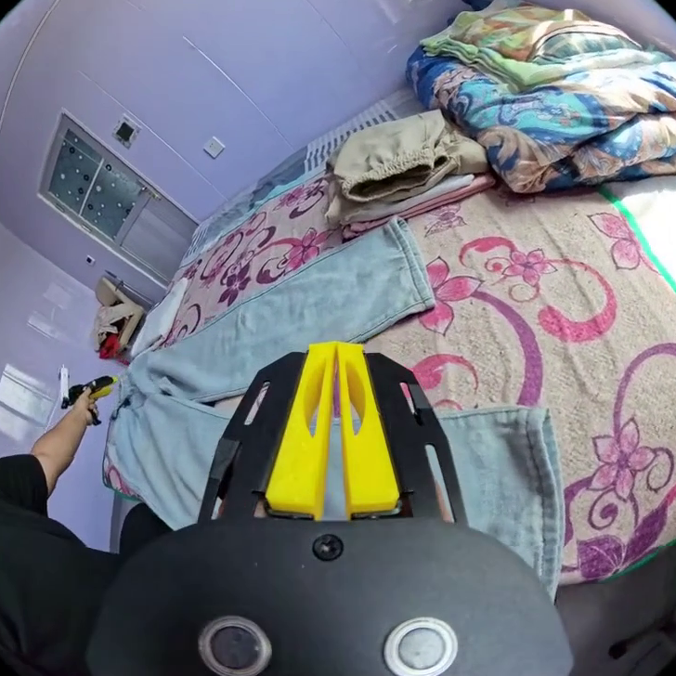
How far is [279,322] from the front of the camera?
512 mm

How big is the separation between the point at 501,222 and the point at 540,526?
1.356ft

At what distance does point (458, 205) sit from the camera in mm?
420

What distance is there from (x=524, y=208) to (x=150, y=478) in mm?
962

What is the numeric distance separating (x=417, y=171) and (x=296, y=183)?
0.71m

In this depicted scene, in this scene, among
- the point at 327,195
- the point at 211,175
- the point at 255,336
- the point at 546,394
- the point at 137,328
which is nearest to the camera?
the point at 546,394

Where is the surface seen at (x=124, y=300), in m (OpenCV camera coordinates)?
(-2.136, -0.398, 2.087)

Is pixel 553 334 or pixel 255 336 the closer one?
pixel 553 334

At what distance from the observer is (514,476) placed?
19.1cm

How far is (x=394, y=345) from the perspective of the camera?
35.0cm

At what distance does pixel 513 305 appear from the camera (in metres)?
0.28

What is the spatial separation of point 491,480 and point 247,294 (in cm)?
66.2

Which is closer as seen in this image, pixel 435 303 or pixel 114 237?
pixel 435 303

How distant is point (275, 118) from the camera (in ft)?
3.65

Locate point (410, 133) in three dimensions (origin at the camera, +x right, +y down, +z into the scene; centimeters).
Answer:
(15.4, -43.3, 44.2)

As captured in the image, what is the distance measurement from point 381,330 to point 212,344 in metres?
0.45

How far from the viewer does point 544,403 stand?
21.2 centimetres

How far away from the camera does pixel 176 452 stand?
0.48m

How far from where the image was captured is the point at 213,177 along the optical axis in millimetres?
1391

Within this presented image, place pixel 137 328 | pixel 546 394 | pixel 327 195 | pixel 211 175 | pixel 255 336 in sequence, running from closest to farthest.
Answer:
pixel 546 394
pixel 255 336
pixel 327 195
pixel 211 175
pixel 137 328

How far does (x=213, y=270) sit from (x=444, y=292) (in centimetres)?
90.5

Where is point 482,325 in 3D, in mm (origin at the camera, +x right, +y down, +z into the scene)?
(179, -17, 295)

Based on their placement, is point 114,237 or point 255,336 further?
point 114,237
